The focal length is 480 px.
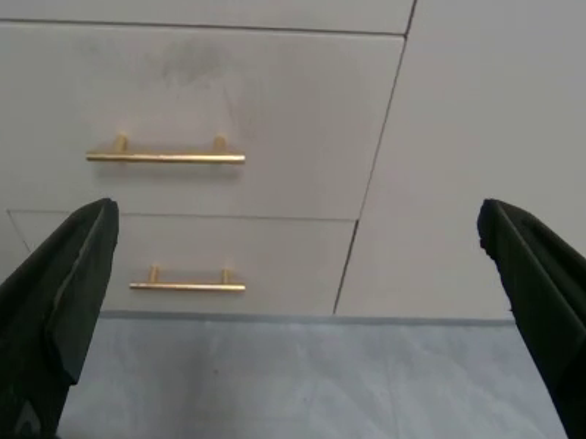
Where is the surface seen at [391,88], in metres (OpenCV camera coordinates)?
(0.084, -0.112, 0.418)

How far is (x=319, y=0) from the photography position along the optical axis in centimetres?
35.6

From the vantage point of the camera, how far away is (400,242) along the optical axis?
582 millimetres

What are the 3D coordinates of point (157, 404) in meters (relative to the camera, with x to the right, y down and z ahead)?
(-0.199, 0.273, 0.697)

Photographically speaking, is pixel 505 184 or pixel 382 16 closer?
pixel 382 16

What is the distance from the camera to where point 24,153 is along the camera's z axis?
1.481 feet

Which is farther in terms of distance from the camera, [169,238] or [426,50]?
[169,238]

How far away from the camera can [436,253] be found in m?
0.601

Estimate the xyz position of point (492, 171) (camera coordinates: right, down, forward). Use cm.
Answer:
(20.2, -4.9, 50.0)

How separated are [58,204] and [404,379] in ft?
1.886

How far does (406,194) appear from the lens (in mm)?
518

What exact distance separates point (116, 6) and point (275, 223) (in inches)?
10.84

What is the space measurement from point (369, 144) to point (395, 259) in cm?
19.3

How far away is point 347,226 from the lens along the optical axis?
55.2cm

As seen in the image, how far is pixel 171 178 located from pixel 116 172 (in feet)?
0.177

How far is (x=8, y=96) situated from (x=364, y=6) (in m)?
0.307

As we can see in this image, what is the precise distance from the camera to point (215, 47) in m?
0.378

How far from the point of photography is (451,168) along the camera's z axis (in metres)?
0.494

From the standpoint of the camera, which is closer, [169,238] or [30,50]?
[30,50]

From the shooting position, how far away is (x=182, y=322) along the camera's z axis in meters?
0.784

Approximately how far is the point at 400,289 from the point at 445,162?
22.9 cm
